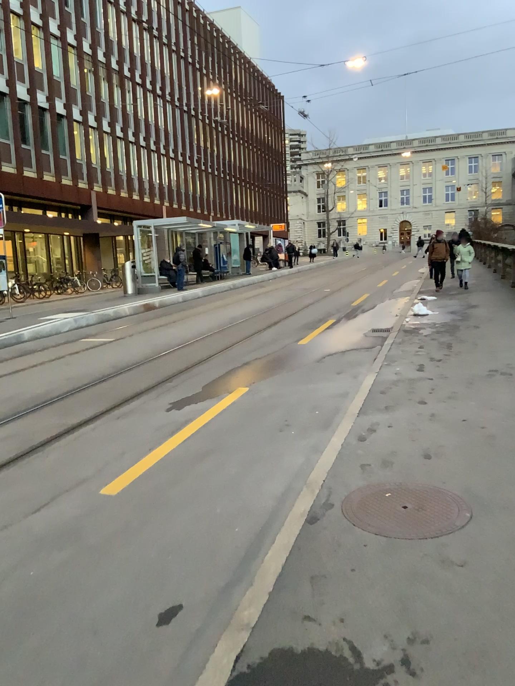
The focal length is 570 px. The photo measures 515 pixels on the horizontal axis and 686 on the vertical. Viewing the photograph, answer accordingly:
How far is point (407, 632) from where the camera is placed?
2.31 m

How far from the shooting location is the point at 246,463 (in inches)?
177

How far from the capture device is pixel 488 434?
4383 mm

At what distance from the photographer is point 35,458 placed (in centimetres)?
483

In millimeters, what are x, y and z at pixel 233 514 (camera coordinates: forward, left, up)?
(3654, 147, -1146)

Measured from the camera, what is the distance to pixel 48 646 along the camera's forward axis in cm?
251

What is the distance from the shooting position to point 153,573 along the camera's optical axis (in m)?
3.04

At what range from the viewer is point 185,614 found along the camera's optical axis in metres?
2.67

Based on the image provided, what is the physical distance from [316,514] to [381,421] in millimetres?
1753

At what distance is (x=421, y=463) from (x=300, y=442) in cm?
115

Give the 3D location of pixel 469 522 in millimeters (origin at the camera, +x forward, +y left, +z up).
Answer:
(3131, -1168, -1026)

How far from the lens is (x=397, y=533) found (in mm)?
3088

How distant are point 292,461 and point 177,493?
94 centimetres

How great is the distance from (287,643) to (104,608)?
0.97 meters

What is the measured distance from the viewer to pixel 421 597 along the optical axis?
252 cm

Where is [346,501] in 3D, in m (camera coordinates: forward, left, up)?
(3.53, -0.55, -1.02)
